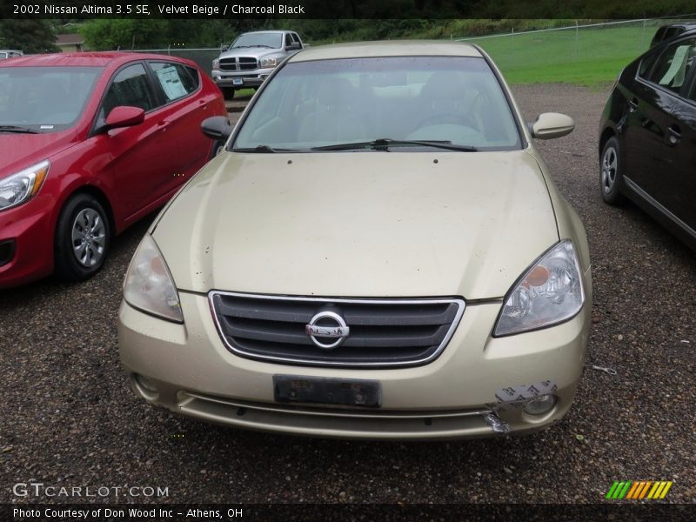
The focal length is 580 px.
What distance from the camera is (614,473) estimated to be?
2295 millimetres

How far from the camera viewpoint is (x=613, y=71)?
63.3 feet

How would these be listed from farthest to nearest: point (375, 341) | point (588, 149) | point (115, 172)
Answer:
point (588, 149)
point (115, 172)
point (375, 341)

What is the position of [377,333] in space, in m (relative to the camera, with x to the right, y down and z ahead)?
(0.10, 0.25, 2.00)

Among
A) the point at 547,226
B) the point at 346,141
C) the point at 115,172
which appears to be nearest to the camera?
the point at 547,226

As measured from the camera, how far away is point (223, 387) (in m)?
2.03

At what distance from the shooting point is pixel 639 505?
2154mm

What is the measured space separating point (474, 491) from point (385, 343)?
750 mm

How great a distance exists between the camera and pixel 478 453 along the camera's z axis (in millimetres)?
2424

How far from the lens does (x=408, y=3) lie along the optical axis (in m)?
49.8

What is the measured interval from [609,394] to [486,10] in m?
52.7

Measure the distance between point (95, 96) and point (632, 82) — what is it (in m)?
4.49

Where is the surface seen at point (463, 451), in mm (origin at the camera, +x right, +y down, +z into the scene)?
(481, 793, 2438)

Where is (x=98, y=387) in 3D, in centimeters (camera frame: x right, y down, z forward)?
(-126, 64, 295)

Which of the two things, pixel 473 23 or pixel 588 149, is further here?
pixel 473 23

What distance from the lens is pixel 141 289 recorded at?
230cm

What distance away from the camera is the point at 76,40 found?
78.9 m

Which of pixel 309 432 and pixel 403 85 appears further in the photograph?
pixel 403 85

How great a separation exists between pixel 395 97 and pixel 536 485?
7.23ft

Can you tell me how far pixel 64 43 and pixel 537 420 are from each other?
89793 millimetres

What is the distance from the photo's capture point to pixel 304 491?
226 cm

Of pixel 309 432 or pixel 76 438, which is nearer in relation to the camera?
pixel 309 432

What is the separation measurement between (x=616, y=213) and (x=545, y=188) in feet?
10.1
